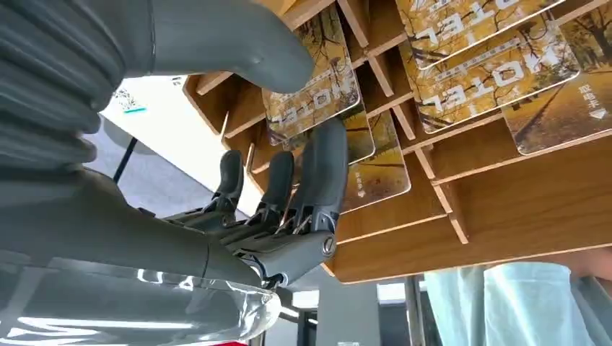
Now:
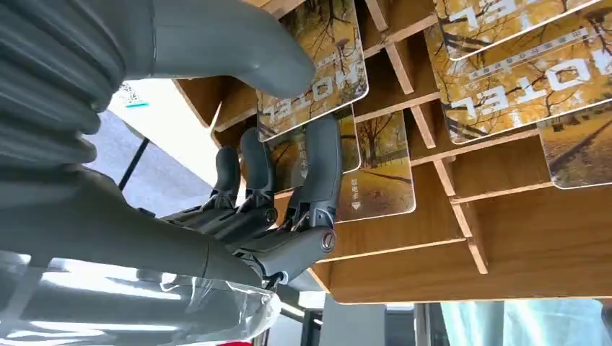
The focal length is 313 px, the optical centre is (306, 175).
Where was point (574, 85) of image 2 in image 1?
[513, 81]
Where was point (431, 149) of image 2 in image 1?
[412, 140]
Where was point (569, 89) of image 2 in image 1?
[509, 84]
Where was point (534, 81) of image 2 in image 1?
[484, 79]
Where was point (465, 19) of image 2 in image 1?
[427, 37]
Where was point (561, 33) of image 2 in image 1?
[501, 42]
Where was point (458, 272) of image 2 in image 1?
[444, 245]
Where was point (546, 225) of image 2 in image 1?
[514, 198]
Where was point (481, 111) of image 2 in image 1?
[446, 106]
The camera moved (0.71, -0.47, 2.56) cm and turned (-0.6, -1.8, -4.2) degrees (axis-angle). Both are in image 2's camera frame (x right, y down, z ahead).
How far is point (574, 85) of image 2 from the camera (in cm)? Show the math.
Match in image 1: (513, 81)
Lens distortion: small
Corrected for the turn = (513, 81) rotated by (0.6, 1.8, 4.2) degrees = (535, 91)
Shift in x = 535 - 574 = -39 px
Pixels from centre = 535 - 306 = 229 px
Depth = (focal length * move right - pixels from centre * move ahead) / shift = (313 * 0.71 - 229 * 2.56) / (-39) = (222.23 - 586.24) / (-39) = -364.01 / (-39) = 9.3 cm
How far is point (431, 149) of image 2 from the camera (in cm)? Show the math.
Match in image 1: (412, 140)
Lens distortion: small
Corrected for the turn = (412, 140) rotated by (0.6, 1.8, 4.2) degrees = (426, 145)
Shift in x = 426 - 431 = -5 px, too small to triangulate
Depth ≈ 13.4 cm
